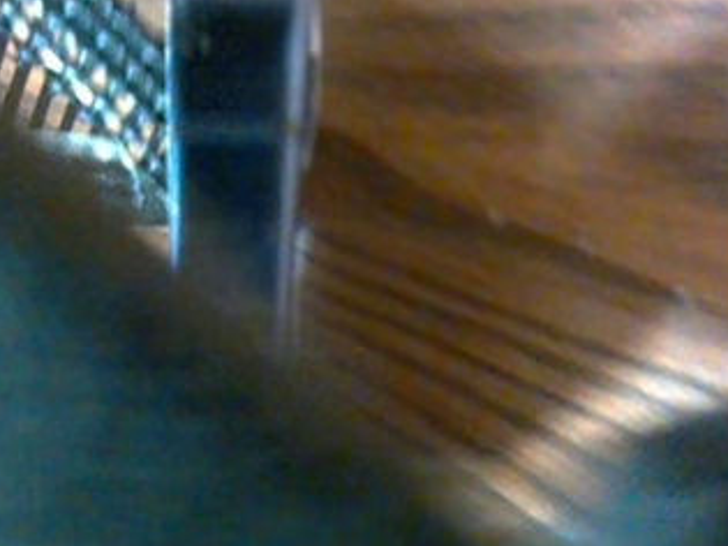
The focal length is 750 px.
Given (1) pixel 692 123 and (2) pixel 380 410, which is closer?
(1) pixel 692 123

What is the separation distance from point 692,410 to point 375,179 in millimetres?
52

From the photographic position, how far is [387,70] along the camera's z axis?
110 millimetres

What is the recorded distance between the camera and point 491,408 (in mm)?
106

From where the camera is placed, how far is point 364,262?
11.8 cm

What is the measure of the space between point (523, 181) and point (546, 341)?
0.066ft

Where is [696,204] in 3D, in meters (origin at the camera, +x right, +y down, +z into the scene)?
(0.034, -0.007, 0.085)

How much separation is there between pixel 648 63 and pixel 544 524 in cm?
5.7

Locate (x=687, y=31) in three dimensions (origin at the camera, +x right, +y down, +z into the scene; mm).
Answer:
(32, -24, 84)

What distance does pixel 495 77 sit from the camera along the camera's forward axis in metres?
0.099

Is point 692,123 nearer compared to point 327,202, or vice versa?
point 692,123

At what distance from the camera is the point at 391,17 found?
10.8 centimetres

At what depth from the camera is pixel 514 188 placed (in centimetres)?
9.9

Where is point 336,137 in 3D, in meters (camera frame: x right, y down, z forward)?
(-0.005, -0.021, 0.118)

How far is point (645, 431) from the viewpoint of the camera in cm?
9.2

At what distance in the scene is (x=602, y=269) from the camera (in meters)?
0.093

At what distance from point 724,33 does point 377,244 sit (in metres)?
0.051

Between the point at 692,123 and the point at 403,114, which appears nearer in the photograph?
the point at 692,123

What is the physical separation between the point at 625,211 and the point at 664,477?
3.0 cm

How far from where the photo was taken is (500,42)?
0.098 m
